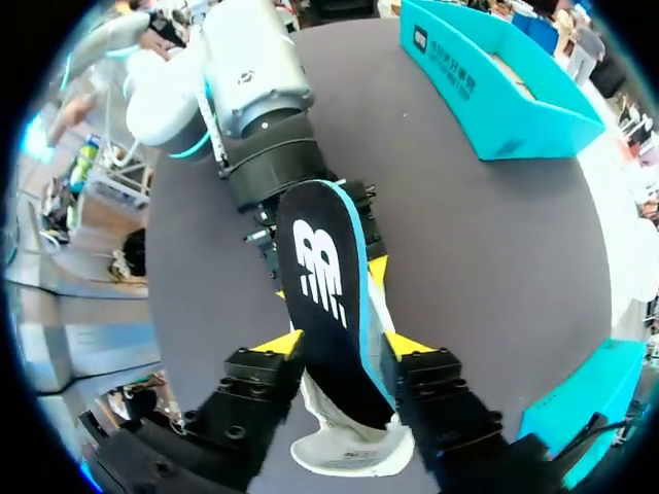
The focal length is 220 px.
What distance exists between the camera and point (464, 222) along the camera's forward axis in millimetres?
248

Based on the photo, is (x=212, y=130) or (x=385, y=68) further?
(x=385, y=68)

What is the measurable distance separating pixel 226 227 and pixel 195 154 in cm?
12.1

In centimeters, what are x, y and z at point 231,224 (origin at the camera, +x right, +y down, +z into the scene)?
(-16.8, -4.2, 29.1)

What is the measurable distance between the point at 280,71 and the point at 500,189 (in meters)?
0.312

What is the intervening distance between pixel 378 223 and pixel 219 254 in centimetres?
23.3

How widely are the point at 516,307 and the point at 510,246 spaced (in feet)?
0.278

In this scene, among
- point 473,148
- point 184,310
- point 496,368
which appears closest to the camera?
point 496,368

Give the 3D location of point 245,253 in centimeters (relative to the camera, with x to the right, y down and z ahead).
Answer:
(-13.7, 0.1, 28.1)

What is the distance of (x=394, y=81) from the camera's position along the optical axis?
295 millimetres

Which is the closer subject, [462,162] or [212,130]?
[212,130]

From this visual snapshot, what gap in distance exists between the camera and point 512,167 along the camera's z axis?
0.813 feet

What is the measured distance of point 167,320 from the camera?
29.0 centimetres

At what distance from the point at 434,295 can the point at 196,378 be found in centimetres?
40.5

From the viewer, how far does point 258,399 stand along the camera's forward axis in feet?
0.206

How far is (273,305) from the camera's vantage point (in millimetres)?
266

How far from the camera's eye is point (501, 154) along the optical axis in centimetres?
23.4

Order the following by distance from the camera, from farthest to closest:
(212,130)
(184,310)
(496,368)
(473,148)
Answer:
(184,310)
(473,148)
(496,368)
(212,130)

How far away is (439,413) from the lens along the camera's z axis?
0.053 metres

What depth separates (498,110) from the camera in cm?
16.8

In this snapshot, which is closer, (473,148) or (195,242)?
(473,148)

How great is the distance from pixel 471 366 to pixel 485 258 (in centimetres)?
14.4

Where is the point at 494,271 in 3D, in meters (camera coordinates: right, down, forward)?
(0.198, 0.024, 0.234)
